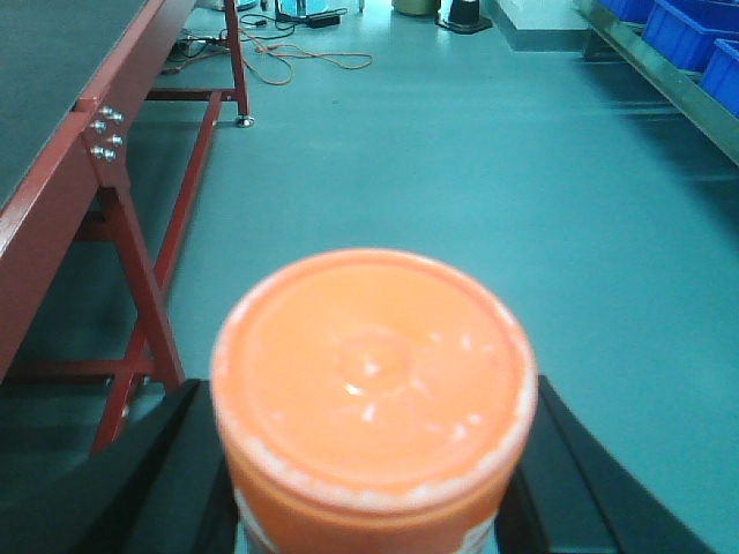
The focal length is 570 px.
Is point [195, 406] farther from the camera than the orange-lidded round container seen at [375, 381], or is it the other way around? Point [195, 406]
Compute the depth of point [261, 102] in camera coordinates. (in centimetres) About 242.7 centimetres
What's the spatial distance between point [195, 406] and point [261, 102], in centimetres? About 244.0 centimetres
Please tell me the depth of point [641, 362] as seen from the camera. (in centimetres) About 146.5 centimetres
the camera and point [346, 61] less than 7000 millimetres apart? Yes
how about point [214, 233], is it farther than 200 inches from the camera No
